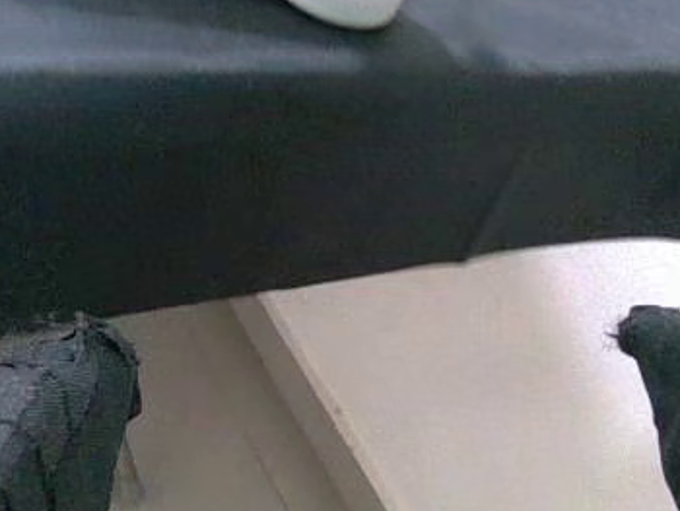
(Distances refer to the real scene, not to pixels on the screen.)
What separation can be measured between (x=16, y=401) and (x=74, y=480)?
1.2 centimetres

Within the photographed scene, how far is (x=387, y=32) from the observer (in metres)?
0.31

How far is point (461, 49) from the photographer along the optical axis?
1.057 ft

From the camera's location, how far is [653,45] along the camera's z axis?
397 millimetres

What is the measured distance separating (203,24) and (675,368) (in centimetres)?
21.5

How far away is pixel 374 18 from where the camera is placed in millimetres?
302

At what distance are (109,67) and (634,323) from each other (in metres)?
0.18

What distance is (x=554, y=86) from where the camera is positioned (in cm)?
34.4

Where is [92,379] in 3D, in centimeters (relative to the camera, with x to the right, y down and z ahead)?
(-2.7, 1.4, 8.5)

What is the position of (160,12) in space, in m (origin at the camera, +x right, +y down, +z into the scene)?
(-0.060, -0.081, 0.262)

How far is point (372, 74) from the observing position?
0.29 m

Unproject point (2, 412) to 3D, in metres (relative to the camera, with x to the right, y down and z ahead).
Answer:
(-0.031, 0.015, 0.072)

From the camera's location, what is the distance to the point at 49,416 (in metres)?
0.07

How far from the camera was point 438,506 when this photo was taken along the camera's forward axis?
35.64 inches

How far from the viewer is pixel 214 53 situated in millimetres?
258
